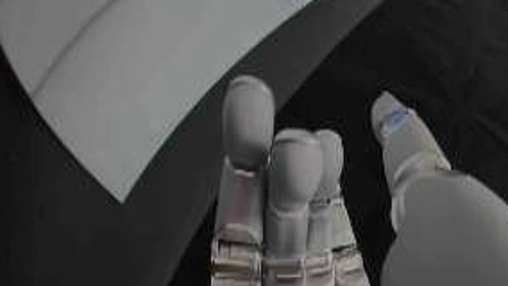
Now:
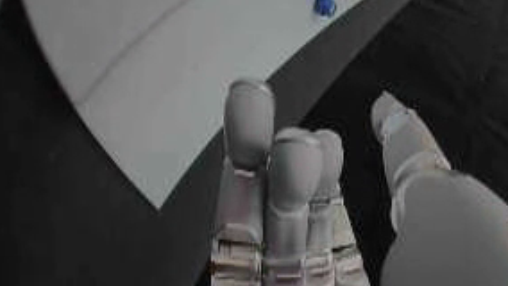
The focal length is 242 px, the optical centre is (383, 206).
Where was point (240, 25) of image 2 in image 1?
[203, 3]
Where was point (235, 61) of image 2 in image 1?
[198, 42]
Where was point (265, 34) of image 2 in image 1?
[232, 14]
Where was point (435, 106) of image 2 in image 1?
[423, 99]
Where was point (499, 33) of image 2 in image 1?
[491, 27]
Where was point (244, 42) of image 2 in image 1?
[207, 21]
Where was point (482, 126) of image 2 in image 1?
[471, 120]
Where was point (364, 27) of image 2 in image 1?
[346, 13]
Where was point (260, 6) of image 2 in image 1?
out of view
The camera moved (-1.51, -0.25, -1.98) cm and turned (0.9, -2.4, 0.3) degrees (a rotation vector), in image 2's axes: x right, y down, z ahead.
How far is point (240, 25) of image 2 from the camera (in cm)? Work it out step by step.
In image 1: (203, 3)
Lens distortion: too large to triangulate
Estimated depth ≈ 14.9 cm
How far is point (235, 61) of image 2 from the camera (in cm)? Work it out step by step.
In image 1: (198, 42)
Lens distortion: too large to triangulate
Estimated depth ≈ 16.5 cm
